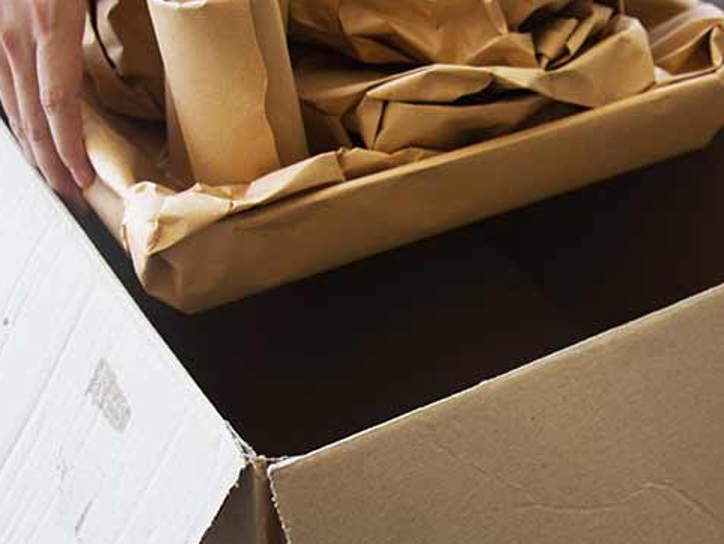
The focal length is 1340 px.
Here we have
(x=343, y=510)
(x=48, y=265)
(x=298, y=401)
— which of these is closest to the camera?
(x=343, y=510)

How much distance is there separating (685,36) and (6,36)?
35 cm

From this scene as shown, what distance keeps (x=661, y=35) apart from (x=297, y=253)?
26 cm

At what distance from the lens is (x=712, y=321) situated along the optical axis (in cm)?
62

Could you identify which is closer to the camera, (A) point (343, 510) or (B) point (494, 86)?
(A) point (343, 510)

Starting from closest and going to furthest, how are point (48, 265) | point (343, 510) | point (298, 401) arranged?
point (343, 510) < point (48, 265) < point (298, 401)

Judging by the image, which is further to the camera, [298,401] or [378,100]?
[298,401]

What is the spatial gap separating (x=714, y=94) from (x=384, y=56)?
18 centimetres

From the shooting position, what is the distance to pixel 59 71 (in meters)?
0.67

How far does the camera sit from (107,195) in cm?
67

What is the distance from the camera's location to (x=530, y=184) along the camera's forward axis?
70cm

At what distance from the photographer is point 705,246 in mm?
832

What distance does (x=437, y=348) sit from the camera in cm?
94

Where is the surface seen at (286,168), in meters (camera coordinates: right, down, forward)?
(-0.03, -0.05, 0.63)

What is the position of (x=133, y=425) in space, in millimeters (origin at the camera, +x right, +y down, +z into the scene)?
(-97, 66, 582)

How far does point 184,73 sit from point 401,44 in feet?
0.43

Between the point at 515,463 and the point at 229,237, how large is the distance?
0.16m

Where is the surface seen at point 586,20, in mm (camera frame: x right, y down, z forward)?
(118, -132, 706)

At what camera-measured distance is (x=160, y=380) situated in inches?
22.3

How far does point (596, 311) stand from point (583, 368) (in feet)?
1.18

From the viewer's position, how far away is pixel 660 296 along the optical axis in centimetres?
89

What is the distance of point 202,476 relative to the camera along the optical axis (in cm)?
54

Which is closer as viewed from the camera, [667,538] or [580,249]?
[667,538]
